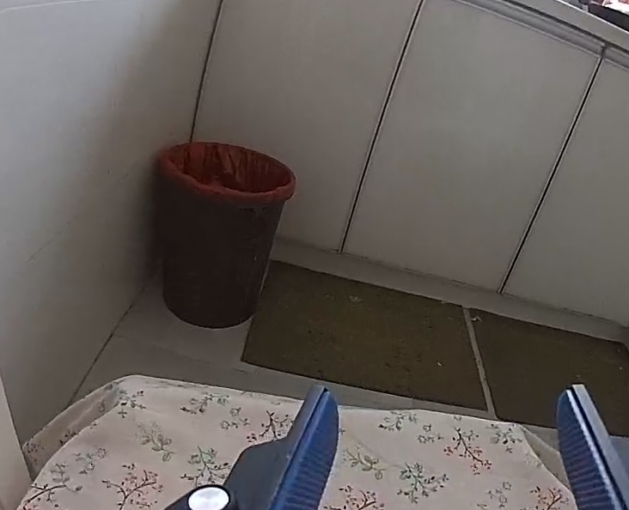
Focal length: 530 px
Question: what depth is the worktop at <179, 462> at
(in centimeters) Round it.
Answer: Somewhere near 45 cm.

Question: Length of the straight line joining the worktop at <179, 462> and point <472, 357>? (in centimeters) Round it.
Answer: Best guess: 83 cm.

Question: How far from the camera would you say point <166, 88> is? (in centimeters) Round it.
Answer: Looks like 90 cm.

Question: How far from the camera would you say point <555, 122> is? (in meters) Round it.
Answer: That's 1.02 m.

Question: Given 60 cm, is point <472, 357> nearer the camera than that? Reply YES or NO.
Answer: NO.

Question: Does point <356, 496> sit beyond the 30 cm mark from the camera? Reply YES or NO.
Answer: YES.

